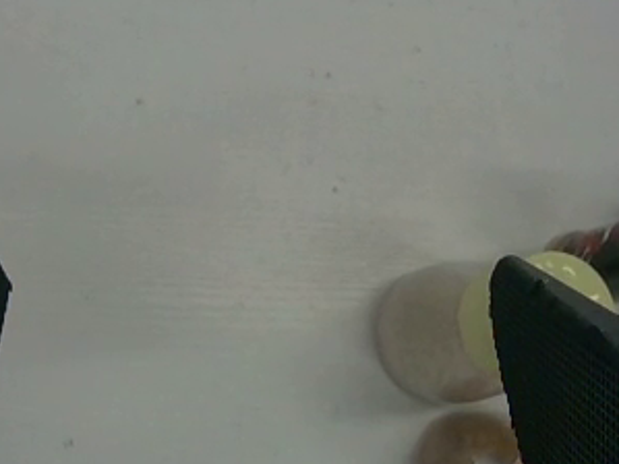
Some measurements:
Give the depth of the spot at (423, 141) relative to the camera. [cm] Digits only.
40.6
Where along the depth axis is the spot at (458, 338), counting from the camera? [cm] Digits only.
31.8
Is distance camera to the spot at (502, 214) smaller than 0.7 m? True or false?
true
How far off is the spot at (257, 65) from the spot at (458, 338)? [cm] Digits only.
16.4
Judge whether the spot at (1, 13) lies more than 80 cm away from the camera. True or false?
false
